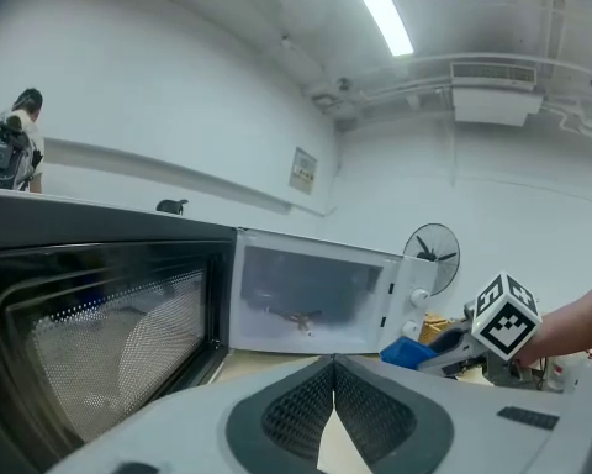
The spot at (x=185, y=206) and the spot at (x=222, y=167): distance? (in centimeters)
52.6 centimeters
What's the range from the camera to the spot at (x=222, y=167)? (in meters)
1.844 meters
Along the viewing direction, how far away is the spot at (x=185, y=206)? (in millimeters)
1726 millimeters
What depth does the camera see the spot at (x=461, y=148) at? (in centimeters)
170.0 centimeters
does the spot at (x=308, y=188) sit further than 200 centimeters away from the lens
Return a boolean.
True
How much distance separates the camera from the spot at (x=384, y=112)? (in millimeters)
2427 millimeters
